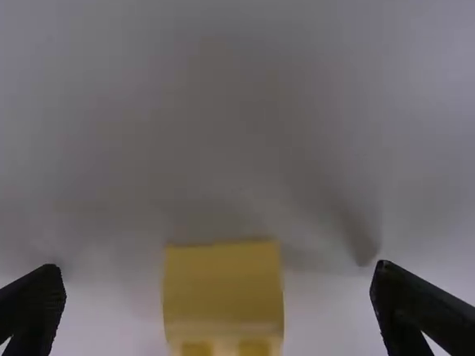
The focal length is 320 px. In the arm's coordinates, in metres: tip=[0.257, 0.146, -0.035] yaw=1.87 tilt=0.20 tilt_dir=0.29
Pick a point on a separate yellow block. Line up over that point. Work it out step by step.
Separate yellow block: at (223, 291)
Going straight down, the gripper lands at: (216, 281)
Offset right in the picture ≈ 0.002 m
Offset up in the picture ≈ 0.003 m
Picture right, in the arm's axes = (cos(yaw), sin(yaw)) = (cos(1.87), sin(1.87)) = (-0.295, 0.956)
Picture up, in the arm's axes = (-sin(yaw), cos(yaw)) = (-0.956, -0.295)
Move = offset right · picture right + offset up · picture up = 0.002 · (-0.295, 0.956) + 0.003 · (-0.956, -0.295) = (-0.003, 0.001) m
Goal = tip + move = (0.257, 0.146) + (-0.003, 0.001) = (0.254, 0.147) m
Distance to move = √((-0.003)² + 0.001²) = 0.003 m
Already lined up (within 0.02 m)? 0.003 < 0.02, so yes
